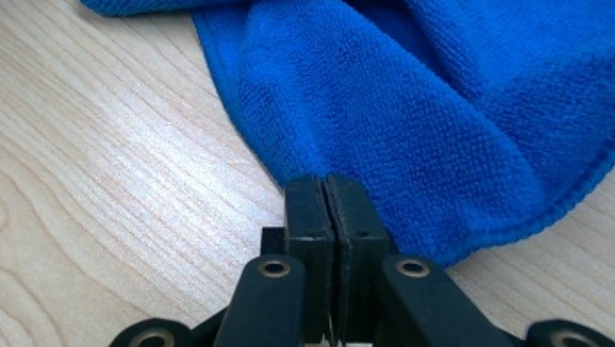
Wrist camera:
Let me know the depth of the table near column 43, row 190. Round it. 11 centimeters or so.
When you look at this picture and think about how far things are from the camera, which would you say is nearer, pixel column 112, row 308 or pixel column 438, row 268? Pixel column 438, row 268 sits closer.
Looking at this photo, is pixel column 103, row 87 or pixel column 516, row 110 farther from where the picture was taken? Farther: pixel column 103, row 87
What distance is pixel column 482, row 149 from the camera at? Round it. Roughly 9 centimeters.
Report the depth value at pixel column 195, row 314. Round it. I'd say 10 centimeters.
